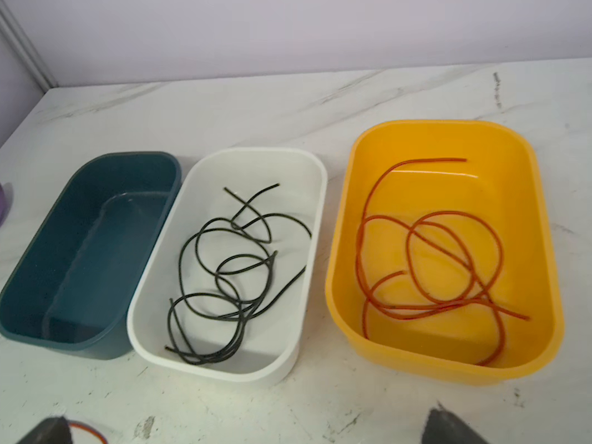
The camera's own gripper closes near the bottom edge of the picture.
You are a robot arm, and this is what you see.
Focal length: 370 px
the yellow bin seen at (524, 255) horizontal side vs hand: right
the yellow bin seen at (524, 255) depth (from camera): 12.7 inches
fingers to the white bin seen at (267, 328) forward along the gripper's axis: 8.9 inches
